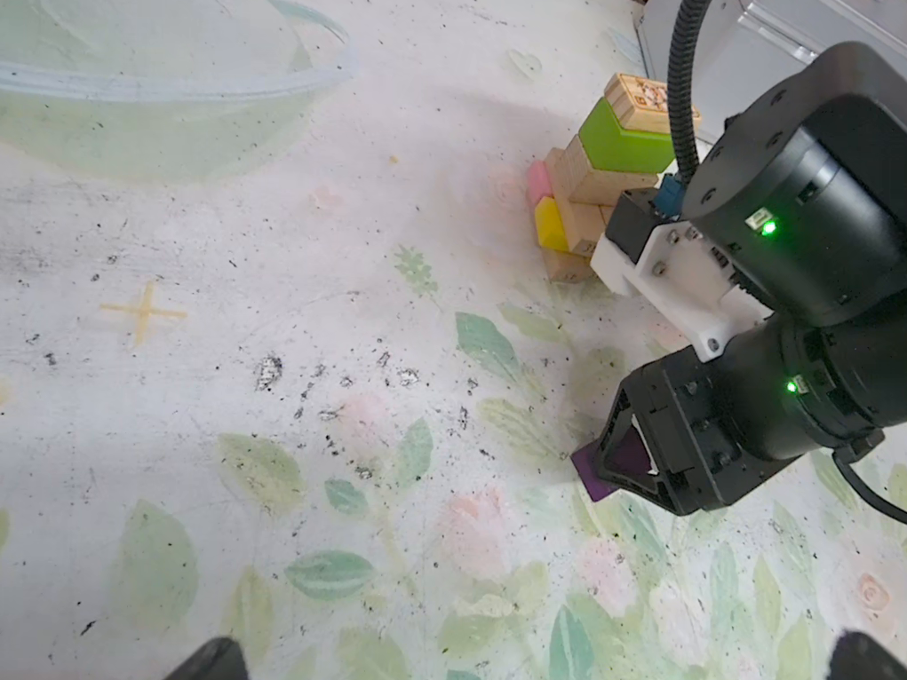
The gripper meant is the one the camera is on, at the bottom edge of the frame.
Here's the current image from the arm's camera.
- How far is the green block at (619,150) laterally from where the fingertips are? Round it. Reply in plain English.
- The left/right displacement of the green block at (619,150) relative to the tool tip is 2 in to the right.
